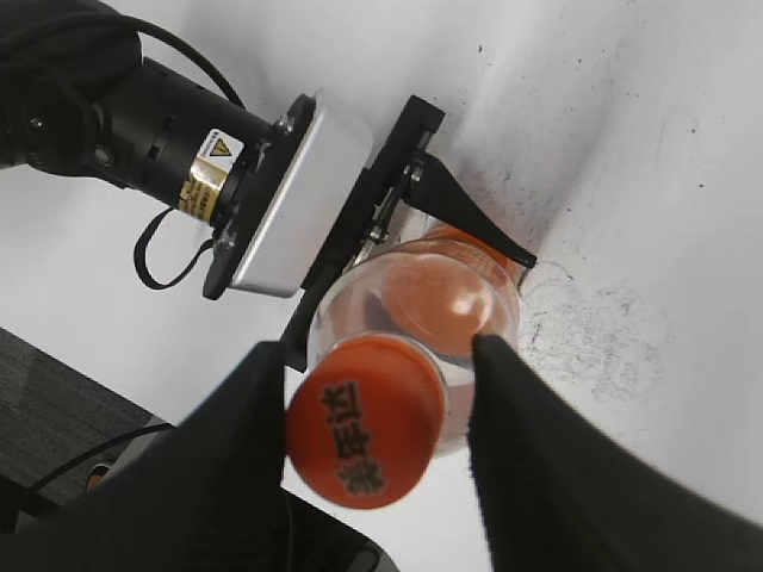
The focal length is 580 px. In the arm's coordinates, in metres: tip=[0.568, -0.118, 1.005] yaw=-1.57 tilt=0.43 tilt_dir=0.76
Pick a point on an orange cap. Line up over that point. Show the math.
Orange cap: pixel (364, 435)
Where the gripper would land: (378, 387)
Offset right in the image ≈ 0.003 m
Offset up in the image ≈ -0.001 m
Image right, in the arm's axes = (cos(yaw), sin(yaw)) = (cos(-1.57), sin(-1.57)) = (0.001, -1.000)
Image up, in the arm's axes = (-sin(yaw), cos(yaw)) = (1.000, 0.001)
Move = offset right × image right + offset up × image up = 0.003 × (0.001, -1.000) + (-0.001) × (1.000, 0.001) = (-0.001, -0.003) m
Goal = tip + move = (0.568, -0.118) + (-0.001, -0.003) = (0.567, -0.121) m
Distance to move = √((-0.001)² + (-0.003)²) = 0.003 m
Lined up before the move (within 0.02 m)? 0.003 < 0.02, so yes
